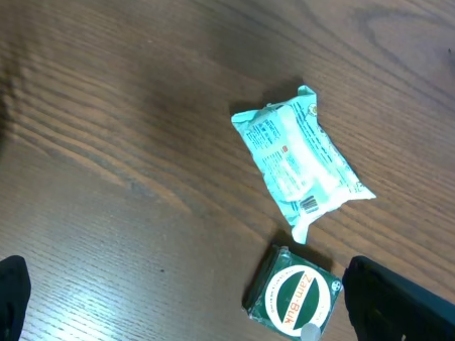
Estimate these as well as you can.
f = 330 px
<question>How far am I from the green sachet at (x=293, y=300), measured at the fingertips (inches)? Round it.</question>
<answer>The green sachet at (x=293, y=300) is 8 in away.</answer>
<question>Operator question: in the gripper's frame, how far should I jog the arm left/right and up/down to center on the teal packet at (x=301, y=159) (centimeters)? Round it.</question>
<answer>To center the teal packet at (x=301, y=159) on the tool axis, the gripper moves 10 cm right and 5 cm down.</answer>
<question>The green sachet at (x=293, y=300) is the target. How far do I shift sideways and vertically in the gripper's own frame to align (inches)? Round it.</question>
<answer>It's 4 in right and 6 in down in the gripper's frame.</answer>
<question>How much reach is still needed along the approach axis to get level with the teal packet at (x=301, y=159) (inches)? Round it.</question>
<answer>About 7 in, forward only.</answer>
